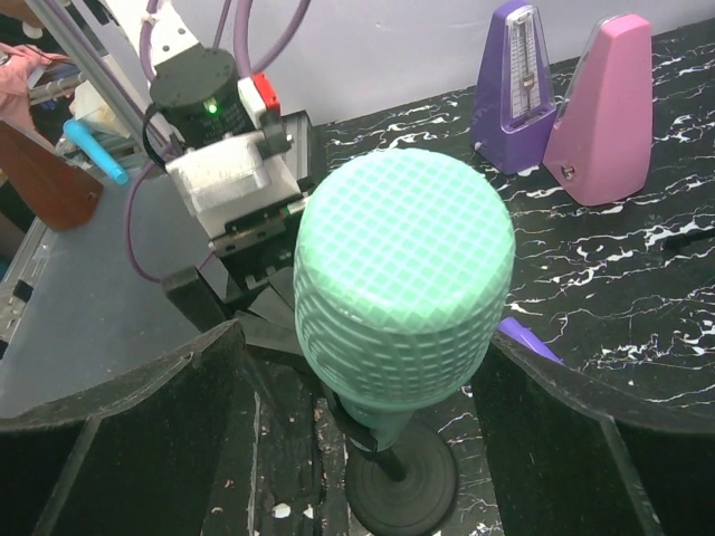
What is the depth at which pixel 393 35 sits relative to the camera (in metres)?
0.740

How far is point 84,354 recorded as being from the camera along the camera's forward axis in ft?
2.052

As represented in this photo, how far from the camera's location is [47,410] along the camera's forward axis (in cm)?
7.6

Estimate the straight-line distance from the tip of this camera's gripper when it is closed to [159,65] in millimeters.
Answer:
233

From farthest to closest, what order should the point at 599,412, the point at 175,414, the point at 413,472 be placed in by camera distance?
the point at 413,472, the point at 175,414, the point at 599,412

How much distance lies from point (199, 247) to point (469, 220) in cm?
68.0

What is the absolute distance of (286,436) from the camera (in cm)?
47.9

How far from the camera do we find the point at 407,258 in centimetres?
7.6

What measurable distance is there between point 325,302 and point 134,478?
47mm

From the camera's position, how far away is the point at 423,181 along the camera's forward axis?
81 millimetres

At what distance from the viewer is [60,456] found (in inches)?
2.31

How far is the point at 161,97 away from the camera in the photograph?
0.255 metres

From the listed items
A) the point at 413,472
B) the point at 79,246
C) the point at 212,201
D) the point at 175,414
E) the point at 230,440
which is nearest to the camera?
the point at 175,414

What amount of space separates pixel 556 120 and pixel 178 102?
47.6 cm

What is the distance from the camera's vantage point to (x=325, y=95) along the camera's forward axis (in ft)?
2.683

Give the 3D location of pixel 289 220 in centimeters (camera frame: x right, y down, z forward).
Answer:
(-3.9, -3.0, 25.1)

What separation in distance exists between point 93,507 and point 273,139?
17.3 centimetres

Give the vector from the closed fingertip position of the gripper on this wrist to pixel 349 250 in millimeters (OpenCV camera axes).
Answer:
(0, -24, -71)

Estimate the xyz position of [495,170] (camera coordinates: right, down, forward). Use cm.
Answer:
(19.8, -14.8, 63.1)

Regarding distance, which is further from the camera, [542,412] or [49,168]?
[49,168]

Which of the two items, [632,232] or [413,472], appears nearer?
[413,472]

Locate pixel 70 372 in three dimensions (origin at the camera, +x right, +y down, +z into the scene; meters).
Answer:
(-0.406, 0.141, 0.612)

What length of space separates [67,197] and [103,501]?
89.2 centimetres

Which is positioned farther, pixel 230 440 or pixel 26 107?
pixel 26 107

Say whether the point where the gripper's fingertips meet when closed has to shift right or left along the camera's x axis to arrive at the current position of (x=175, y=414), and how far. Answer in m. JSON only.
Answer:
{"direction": "left", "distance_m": 0.038}

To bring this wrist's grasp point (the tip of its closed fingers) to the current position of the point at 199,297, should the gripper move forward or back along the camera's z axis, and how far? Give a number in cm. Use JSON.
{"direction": "forward", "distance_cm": 9.6}

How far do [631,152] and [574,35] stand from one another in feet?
1.267
